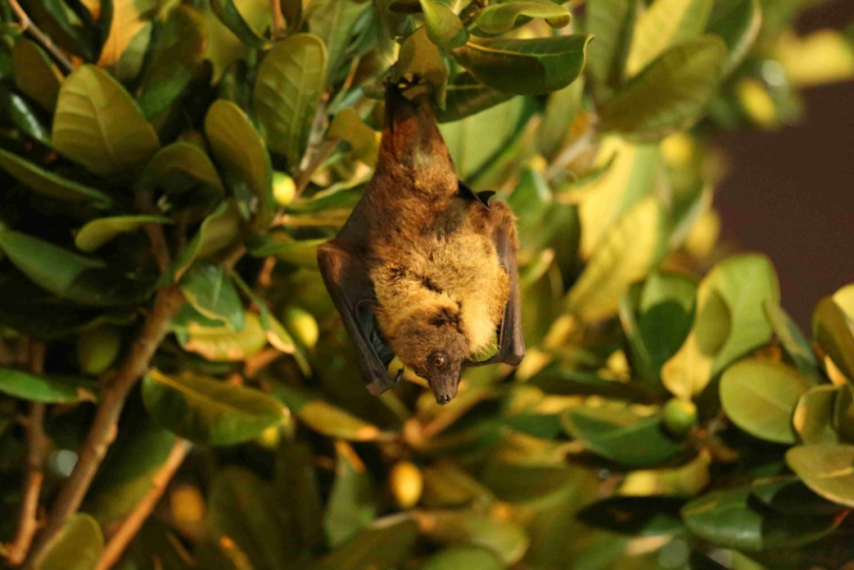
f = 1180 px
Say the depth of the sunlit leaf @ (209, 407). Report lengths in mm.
749 mm.
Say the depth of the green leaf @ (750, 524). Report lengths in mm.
781 mm.
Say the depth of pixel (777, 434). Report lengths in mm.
794 mm.
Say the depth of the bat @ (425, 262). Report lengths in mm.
658 mm.
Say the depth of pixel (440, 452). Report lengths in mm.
966 mm.
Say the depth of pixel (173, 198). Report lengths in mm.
770 mm.
